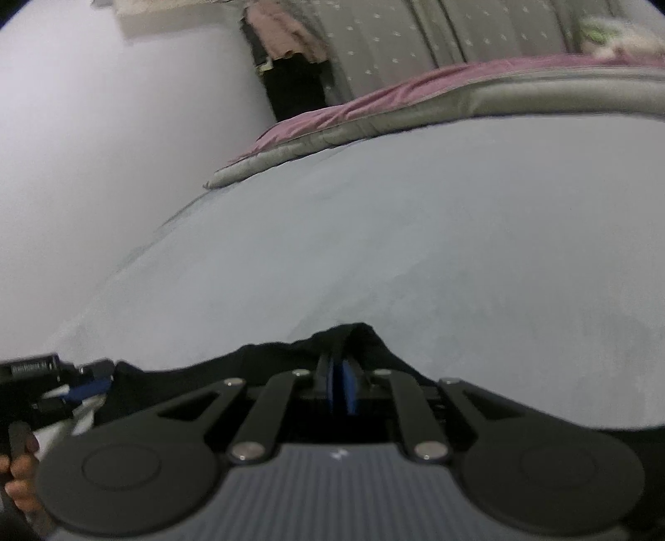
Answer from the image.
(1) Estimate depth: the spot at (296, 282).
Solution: 0.254 meters.
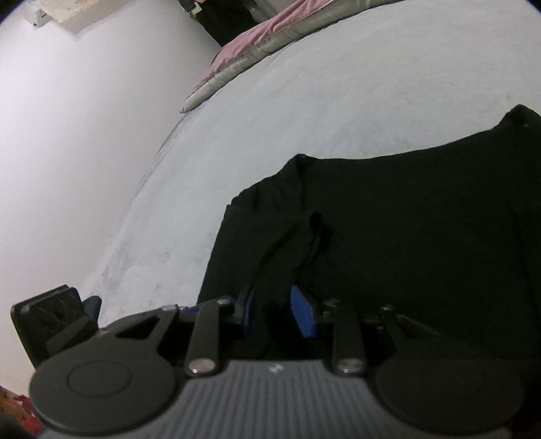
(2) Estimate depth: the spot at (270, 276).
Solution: 0.174 meters.
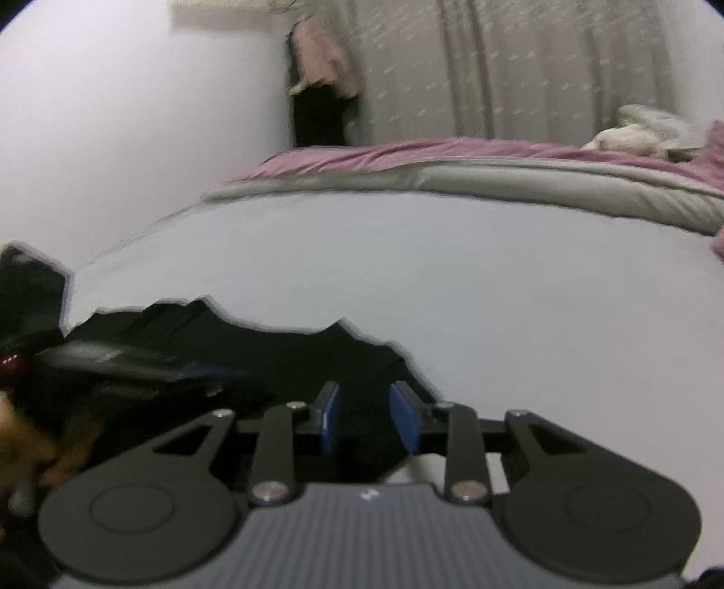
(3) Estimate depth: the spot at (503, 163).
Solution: 0.617 meters.
